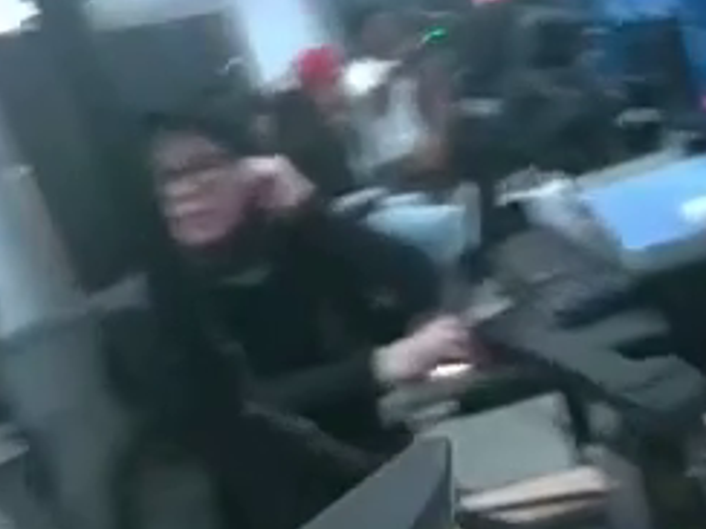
Query: Work out how far the surface at (496, 397) is from the camera's viewpoint.
A) 1.220 m
B) 0.729 m
Result: A
Query: In terms of depth, which comes first from the camera: the surface at (692, 489) or the surface at (539, 487)?
A) the surface at (692, 489)
B) the surface at (539, 487)
Result: A
Query: If you measured straight from the surface at (692, 489) to the surface at (539, 487) with a ruler, what would you get?
A) 0.201 m
B) 0.305 m
Result: A
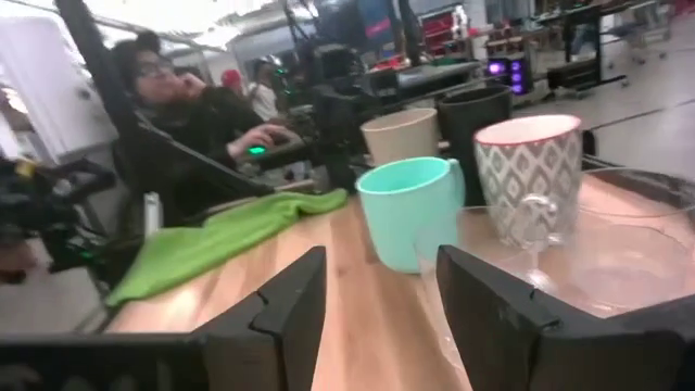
Query: Work out how far the surface at (225, 121) is from the camera's viewpoint.
A) 0.716 m
B) 1.264 m
C) 2.231 m
Result: B
Query: In terms of depth, which comes first from the camera: the surface at (275, 131) or the surface at (490, 279)?
A) the surface at (490, 279)
B) the surface at (275, 131)
Result: A
Query: If you measured straight from the surface at (228, 302) to the surface at (275, 131) with a ruler, what would you get?
A) 0.694 m
B) 1.220 m
C) 0.395 m
D) 0.225 m
Result: A
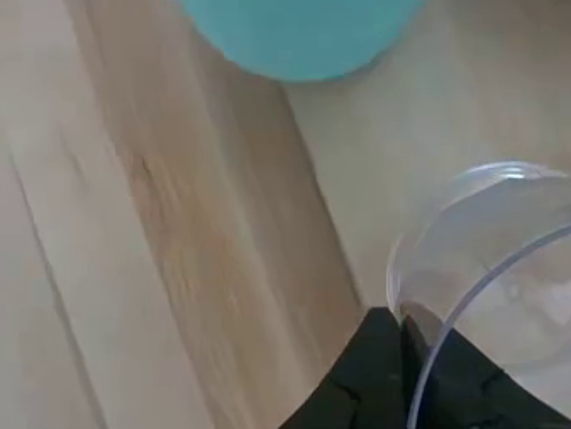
Query: Work out how far the surface at (460, 53) is from the camera's viewpoint.
A) 0.387 m
B) 0.188 m
Result: B
Query: If you measured straight from the surface at (90, 78) to the surface at (461, 387) with a ruler, what would you get?
A) 0.224 m
B) 0.350 m
C) 0.550 m
D) 0.143 m
Result: A
